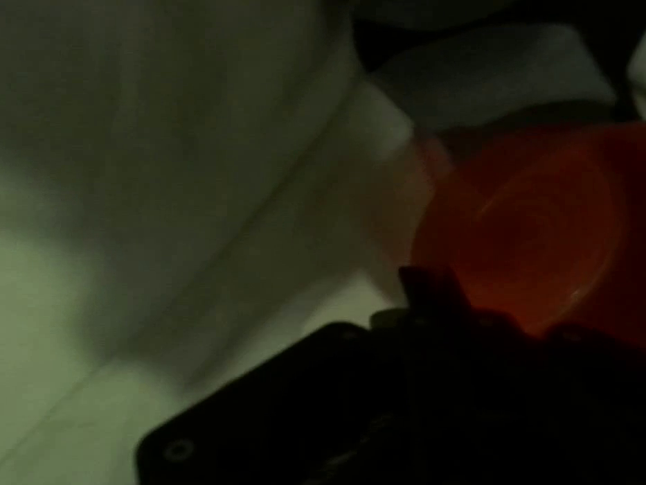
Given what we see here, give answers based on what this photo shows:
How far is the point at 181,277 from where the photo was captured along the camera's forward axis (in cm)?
22.3

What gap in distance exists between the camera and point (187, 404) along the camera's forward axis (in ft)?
0.876

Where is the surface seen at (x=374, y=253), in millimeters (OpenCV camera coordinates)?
(24, 5, 242)

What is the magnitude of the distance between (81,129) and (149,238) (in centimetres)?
5.0

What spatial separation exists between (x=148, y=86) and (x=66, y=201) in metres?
0.055

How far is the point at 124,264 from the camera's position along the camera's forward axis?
0.212 meters

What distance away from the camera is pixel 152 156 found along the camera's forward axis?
18.9 centimetres

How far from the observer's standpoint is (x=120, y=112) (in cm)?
17.7

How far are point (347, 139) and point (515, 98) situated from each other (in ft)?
0.214

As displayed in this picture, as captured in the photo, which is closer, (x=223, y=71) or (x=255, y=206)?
(x=223, y=71)

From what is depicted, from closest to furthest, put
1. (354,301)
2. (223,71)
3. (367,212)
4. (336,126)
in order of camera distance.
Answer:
(223,71) < (336,126) < (367,212) < (354,301)

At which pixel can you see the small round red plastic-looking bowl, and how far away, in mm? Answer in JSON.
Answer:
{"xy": [527, 231], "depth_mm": 198}

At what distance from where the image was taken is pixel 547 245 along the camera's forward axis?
20.0 cm

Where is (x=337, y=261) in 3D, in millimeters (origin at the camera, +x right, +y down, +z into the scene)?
(7, 9, 240)

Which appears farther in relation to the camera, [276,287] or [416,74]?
[276,287]

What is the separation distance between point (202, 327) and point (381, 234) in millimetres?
96

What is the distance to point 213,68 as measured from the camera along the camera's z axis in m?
0.176

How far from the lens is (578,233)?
0.644 feet
